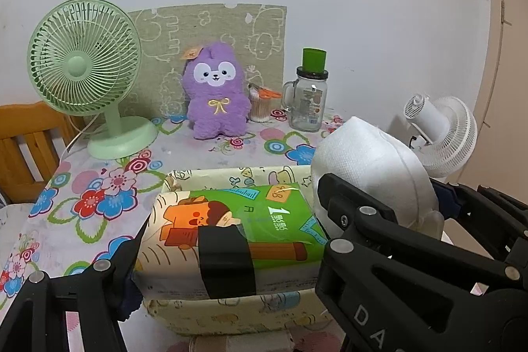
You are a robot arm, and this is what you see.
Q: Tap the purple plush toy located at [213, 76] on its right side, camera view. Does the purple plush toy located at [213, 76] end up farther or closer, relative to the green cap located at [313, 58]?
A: Farther
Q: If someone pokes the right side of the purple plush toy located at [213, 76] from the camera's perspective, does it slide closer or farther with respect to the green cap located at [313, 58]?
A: Farther
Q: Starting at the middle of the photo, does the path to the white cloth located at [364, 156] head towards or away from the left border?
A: Away from
